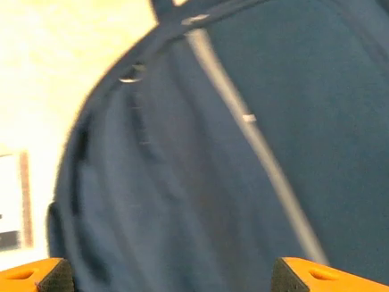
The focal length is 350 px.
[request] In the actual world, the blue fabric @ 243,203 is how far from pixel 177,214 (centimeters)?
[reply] 3.7 centimeters
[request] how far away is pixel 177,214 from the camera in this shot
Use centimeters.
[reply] 19.0 centimeters
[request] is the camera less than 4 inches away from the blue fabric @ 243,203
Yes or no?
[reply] no
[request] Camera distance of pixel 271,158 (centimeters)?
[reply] 20.6 centimeters
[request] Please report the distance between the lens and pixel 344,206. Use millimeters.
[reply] 202 millimeters
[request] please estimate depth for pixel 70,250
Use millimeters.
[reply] 205 millimeters
